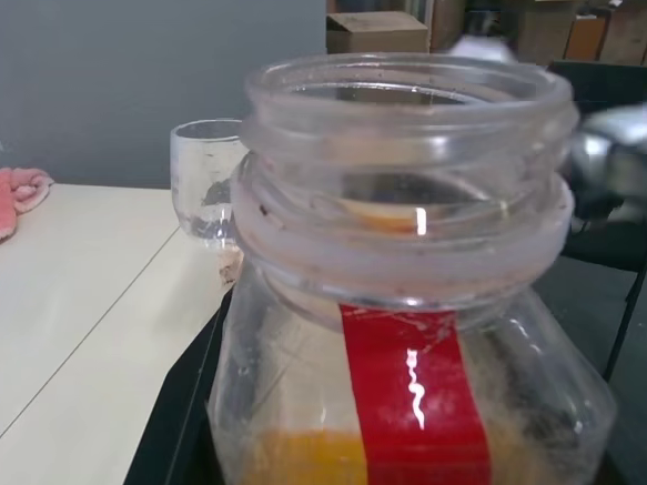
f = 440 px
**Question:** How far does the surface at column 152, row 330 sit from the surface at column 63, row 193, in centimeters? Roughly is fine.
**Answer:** ~38 cm

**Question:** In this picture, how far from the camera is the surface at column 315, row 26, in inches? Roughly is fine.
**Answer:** ~24 in

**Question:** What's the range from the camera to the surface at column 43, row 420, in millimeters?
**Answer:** ~289 mm

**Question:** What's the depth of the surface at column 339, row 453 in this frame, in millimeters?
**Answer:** ~60 mm

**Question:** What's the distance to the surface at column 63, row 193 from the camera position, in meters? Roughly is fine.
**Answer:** ~0.63 m

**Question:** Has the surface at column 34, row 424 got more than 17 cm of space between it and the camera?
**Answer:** yes

